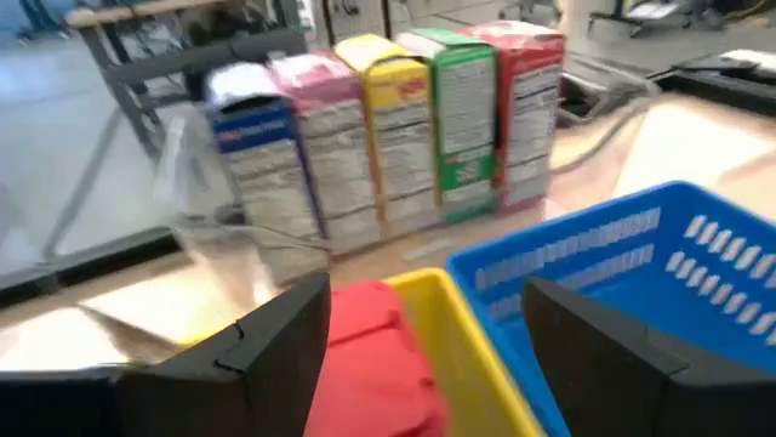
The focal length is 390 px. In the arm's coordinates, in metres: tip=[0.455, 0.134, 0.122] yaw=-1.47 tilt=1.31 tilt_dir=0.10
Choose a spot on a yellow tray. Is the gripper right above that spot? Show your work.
Yellow tray: at (467, 363)
Going straight down, the gripper lands at: (424, 349)
Gap right in the image ≈ 0.021 m
Gap up in the image ≈ 0.020 m (as if seen from straight overhead; perspective puts the point's pixel below the landing spot)
Image right, in the arm's axes = (cos(yaw), sin(yaw)) = (cos(-1.47), sin(-1.47)) = (0.101, -0.995)
Image up, in the arm's axes = (-sin(yaw), cos(yaw)) = (0.995, 0.101)
Move = gap right * image right + gap up * image up = 0.021 * (0.101, -0.995) + 0.020 * (0.995, 0.101) = (0.022, -0.019) m
New position = tip + move = (0.455, 0.134) + (0.022, -0.019) = (0.477, 0.115) m
Length of the move = sqrt(0.022^2 + (-0.019)^2) = 0.029 m
Lined up (within 0.02 m)? 0.029 >= 0.02, so no
